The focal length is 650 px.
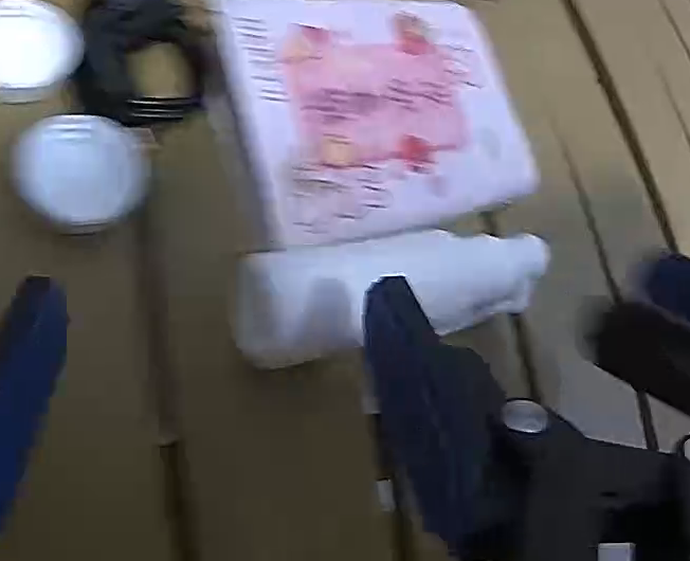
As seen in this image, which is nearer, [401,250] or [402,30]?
[401,250]

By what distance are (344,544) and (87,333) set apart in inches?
3.31

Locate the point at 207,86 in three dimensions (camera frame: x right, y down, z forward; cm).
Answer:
(-3.8, -5.5, 17.5)

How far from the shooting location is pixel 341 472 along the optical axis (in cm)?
16.5

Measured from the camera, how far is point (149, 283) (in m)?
0.155

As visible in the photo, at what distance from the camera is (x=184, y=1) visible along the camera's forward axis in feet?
0.597

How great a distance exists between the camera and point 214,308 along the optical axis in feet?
0.531

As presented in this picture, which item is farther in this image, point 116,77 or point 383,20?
point 383,20

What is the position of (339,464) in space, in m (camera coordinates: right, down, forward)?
(0.000, 0.048, 0.166)

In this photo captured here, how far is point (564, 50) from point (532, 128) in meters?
0.062

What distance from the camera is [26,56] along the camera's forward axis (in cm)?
14.6

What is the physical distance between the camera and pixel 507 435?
0.083 m

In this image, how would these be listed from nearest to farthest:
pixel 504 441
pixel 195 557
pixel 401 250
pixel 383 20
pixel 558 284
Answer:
pixel 504 441, pixel 195 557, pixel 401 250, pixel 383 20, pixel 558 284

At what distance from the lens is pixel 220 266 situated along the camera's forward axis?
0.166 metres

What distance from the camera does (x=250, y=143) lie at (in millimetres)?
163

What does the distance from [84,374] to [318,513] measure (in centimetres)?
6.7

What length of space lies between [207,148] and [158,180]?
0.018 m

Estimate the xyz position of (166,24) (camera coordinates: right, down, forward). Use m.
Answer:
(-0.049, -0.070, 0.165)

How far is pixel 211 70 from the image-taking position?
0.175 meters

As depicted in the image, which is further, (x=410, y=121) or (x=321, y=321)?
(x=410, y=121)

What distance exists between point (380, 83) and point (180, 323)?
9.0cm

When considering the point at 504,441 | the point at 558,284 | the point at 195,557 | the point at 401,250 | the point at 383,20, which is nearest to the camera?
the point at 504,441

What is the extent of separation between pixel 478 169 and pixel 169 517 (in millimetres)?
131
